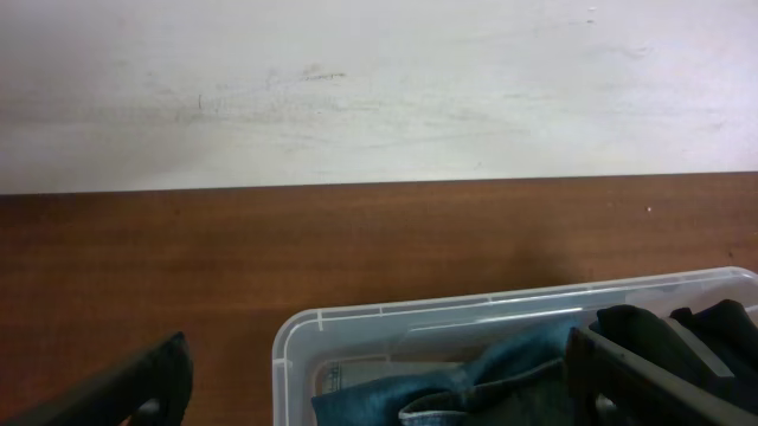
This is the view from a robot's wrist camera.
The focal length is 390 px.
Question: Please say distance from gripper finger tip until the garment at column 519, row 361. Use cm. Reply in plain English.
Answer: 23.8 cm away.

Question: How far do the arm's fingertips sit from the container at column 435, row 327? Use cm. Reply in plain English.
Answer: 21.1 cm in a straight line.

